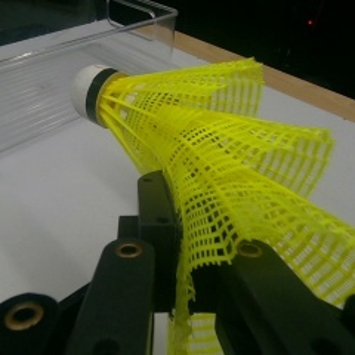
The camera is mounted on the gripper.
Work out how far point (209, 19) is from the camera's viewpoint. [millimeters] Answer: Looks like 1475 millimeters.
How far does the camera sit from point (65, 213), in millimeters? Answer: About 223 millimeters.
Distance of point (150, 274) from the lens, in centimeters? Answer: Looks like 6.4 centimeters.
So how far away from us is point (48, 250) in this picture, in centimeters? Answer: Roughly 20.0 centimeters.
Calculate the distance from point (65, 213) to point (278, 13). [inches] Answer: About 61.4 inches apart.
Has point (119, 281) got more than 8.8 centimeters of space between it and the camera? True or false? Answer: False.
